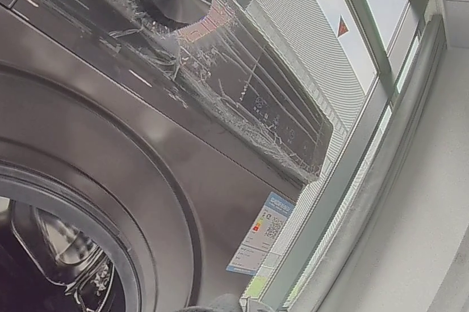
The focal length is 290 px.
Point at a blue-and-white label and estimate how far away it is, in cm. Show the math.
Location: (259, 241)
Edges: (240, 272), (284, 198)
Size in the image = sqrt((284 - 240)**2 + (272 - 198)**2) = 86 px
Real size ~ 11.3 cm
Depth = focal length * real size / size in the image = 290 * 11.3 / 86 = 38.1 cm
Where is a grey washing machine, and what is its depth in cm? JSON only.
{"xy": [28, 139], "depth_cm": 18.3}
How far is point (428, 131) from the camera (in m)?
2.30
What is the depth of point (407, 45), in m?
2.24
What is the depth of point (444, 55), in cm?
248.1
